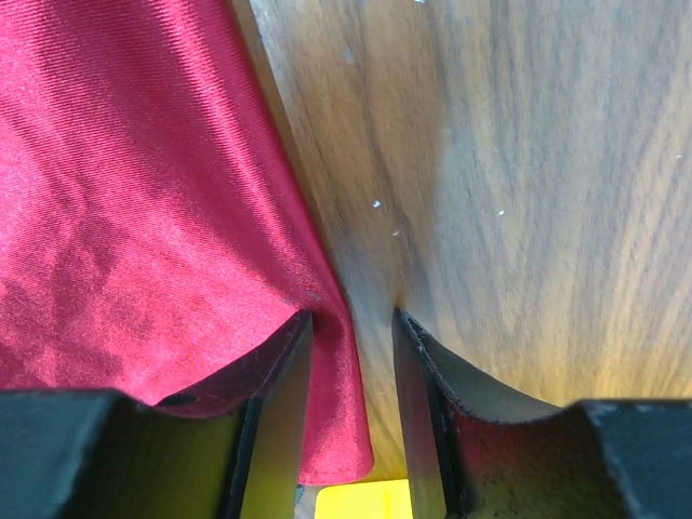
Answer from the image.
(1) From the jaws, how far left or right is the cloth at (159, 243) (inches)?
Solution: 2.3 to the left
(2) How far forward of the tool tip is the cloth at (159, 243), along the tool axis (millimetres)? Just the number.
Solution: 6
